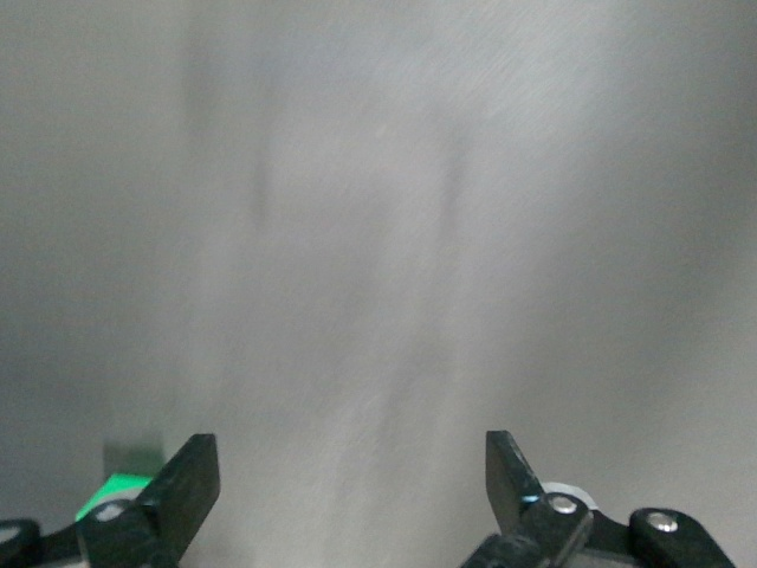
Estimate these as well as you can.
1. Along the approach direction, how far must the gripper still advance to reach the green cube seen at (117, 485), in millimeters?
The green cube seen at (117, 485): 100 millimeters.
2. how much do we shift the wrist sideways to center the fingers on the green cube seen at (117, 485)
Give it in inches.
About 5.8 inches to the left.
